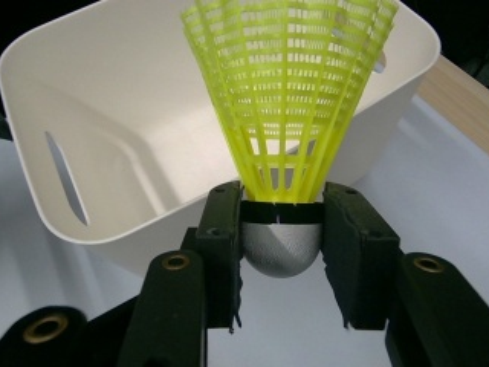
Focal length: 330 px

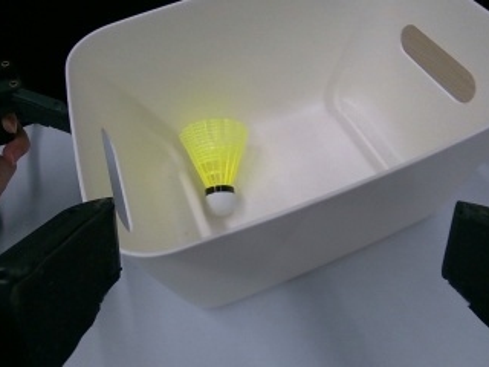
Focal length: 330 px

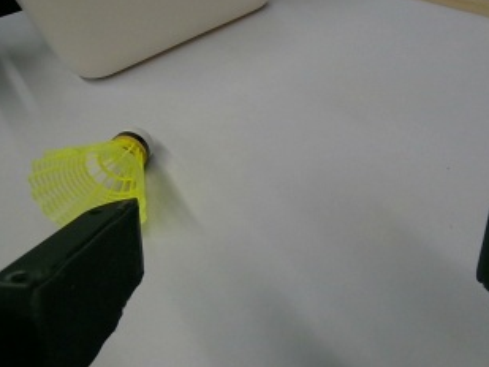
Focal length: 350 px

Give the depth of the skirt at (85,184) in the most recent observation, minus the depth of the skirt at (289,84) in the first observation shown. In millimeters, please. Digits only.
144
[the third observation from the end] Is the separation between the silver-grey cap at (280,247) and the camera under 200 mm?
Yes.
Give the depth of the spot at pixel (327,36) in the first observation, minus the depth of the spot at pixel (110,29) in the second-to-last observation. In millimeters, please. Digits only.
-153
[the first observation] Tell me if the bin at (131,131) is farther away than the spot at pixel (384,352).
Yes.
